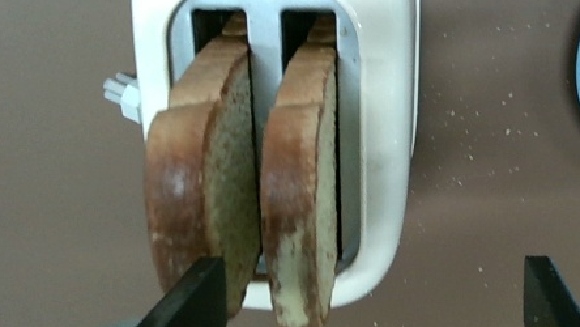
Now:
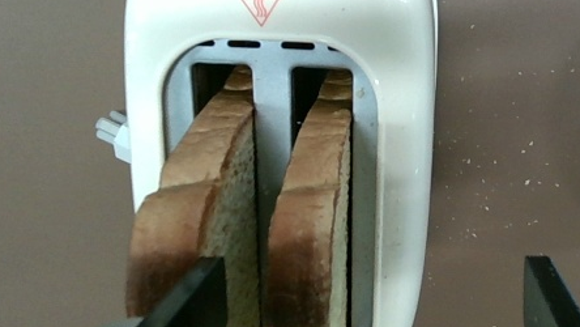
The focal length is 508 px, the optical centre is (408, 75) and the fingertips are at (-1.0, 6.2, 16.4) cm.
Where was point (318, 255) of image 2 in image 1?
[305, 154]
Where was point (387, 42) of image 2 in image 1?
out of view
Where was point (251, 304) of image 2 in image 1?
[251, 223]
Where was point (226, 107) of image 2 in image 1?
[224, 47]
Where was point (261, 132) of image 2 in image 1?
[256, 70]
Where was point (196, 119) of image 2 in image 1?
[197, 56]
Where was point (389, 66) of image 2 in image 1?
[369, 6]
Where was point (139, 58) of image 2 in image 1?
[144, 5]
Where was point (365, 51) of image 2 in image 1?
out of view
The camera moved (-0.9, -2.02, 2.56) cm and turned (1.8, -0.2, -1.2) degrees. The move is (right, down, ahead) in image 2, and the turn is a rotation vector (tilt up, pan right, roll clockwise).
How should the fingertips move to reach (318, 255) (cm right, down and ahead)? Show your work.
Match in image 1: (305, 154)
Lens distortion: small
Without the rotation = (305, 154) rotated by (-1.8, 0.2, 1.2) degrees = (304, 168)
Shift in y = 168 - 255 = -87 px
Pixels from centre = 168 - 75 = 93 px
Depth = (focal length * move down - pixels from centre * move ahead) / shift = (508 * (-2.02) - 93 * 2.56) / (-87) = (-1026.16 - 238.08) / (-87) = -1264.24 / (-87) = 14.5 cm
Right of the camera = (x - centre x) * depth / focal length = (318 - 408) * 14.5 / 508 = -2.6 cm
Down from the camera = (y - centre y) * depth / focal length = (255 - 75) * 14.5 / 508 = 5.1 cm
Offset = (right, down, depth) - fingertips = (-2.6, 5.1, 14.5) - (-1.0, 6.2, 16.4) = (-1.6, -1.1, -1.9) cm
Between the fingers? maybe
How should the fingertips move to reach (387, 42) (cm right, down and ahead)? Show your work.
Match in image 1: out of view, so can't triangulate
Depth ≈ 19.8 cm
Right of the camera = (x - centre x) * depth / focal length = (387 - 408) * 19.8 / 508 = -0.8 cm
Down from the camera = (y - centre y) * depth / focal length = (42 - 75) * 19.8 / 508 = -1.3 cm
Offset = (right, down, depth) - fingertips = (-0.8, -1.3, 19.8) - (-1.0, 6.2, 16.4) = (0.2, -7.5, 3.4) cm
Between the fingers? no
